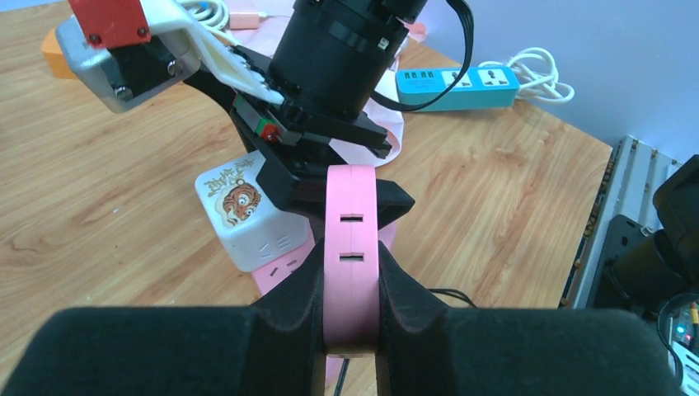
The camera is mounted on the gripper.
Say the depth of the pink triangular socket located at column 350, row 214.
About 11.2 centimetres from the camera.

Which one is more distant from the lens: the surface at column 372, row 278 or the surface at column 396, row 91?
The surface at column 396, row 91 is the farther one.

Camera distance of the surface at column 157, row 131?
Estimated at 36.4 centimetres.

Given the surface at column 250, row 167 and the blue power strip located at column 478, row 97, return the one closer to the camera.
Closer: the surface at column 250, row 167

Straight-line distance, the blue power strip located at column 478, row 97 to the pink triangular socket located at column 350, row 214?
Estimated: 41.2 centimetres.

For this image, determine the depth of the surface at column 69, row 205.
It's 29.4 centimetres away.

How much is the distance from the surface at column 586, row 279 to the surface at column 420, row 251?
approx 17.6 centimetres

